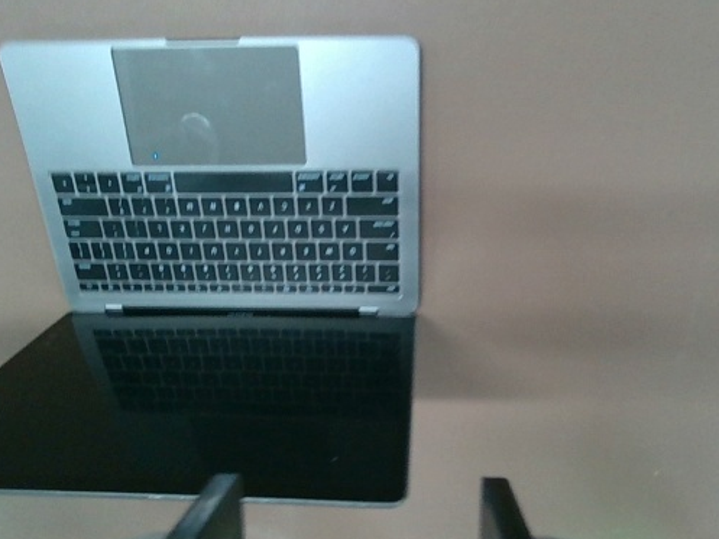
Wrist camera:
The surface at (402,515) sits 55 centimeters from the camera.
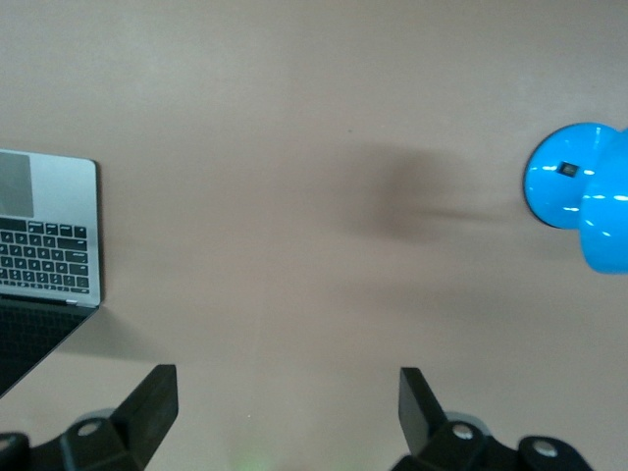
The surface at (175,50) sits 47 centimeters from the camera.
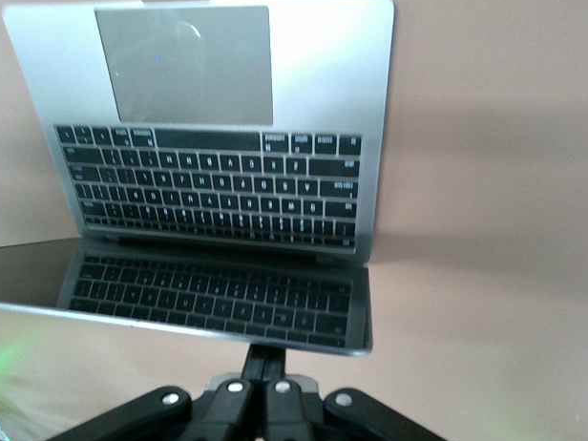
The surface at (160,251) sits 34 centimeters from the camera.
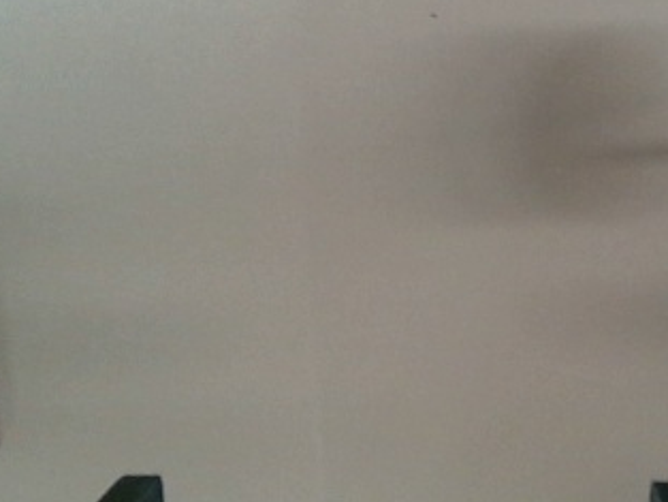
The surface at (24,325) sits 61 centimeters from the camera.
